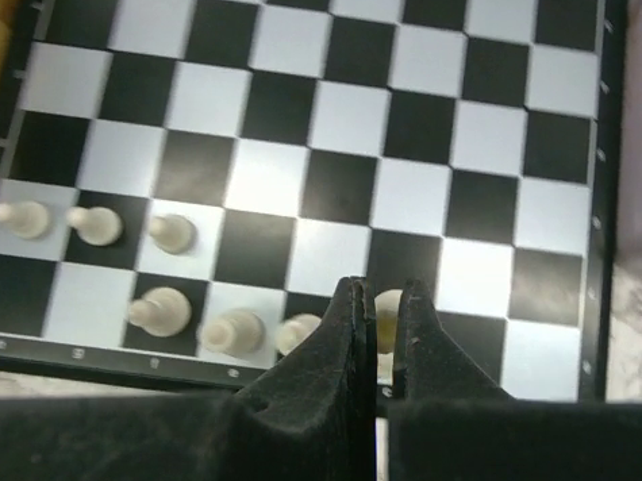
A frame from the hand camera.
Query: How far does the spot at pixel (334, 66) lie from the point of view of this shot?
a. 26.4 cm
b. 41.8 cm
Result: a.
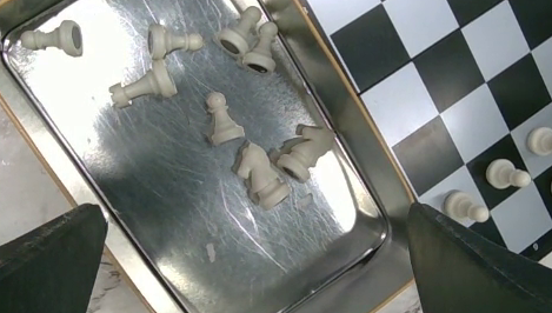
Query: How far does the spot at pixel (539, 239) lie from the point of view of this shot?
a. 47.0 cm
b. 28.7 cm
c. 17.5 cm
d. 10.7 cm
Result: b.
